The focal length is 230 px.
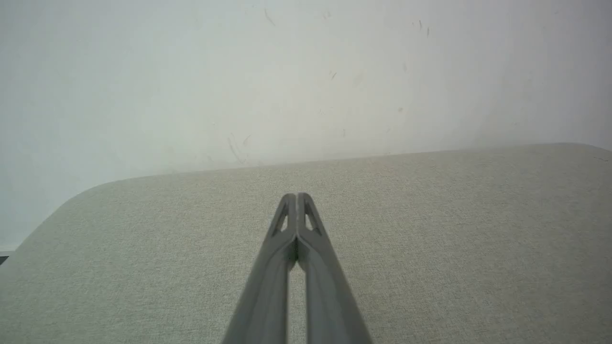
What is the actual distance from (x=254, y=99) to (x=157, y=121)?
8.71 inches

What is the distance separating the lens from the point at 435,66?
1.578ft

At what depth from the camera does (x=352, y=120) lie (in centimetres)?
53.8

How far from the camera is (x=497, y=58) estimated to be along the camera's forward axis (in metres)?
0.48

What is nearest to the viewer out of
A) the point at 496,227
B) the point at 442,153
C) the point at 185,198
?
the point at 496,227

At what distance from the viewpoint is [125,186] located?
0.40m

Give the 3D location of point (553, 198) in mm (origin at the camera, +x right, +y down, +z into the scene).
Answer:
(353, 22, 312)

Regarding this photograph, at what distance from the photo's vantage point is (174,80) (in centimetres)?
46.2

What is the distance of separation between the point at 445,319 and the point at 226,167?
0.53m

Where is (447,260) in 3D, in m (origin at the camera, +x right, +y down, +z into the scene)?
(0.149, 0.080, 0.238)

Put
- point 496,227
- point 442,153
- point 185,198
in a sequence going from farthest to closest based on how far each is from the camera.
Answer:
point 442,153, point 185,198, point 496,227

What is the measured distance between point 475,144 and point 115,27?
2.707ft

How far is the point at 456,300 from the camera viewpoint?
0.21m

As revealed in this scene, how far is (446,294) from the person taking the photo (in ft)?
0.69

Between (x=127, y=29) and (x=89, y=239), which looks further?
(x=127, y=29)

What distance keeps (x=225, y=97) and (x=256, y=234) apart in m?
0.34

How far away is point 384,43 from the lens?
17.71 inches

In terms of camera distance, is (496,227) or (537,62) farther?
(537,62)

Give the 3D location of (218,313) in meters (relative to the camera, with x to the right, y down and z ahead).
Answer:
(-0.077, 0.118, 0.208)

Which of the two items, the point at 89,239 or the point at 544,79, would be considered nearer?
the point at 89,239

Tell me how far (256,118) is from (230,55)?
0.430 ft

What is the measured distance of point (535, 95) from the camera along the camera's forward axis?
52.4 centimetres

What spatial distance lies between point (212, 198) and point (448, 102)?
54.2 centimetres
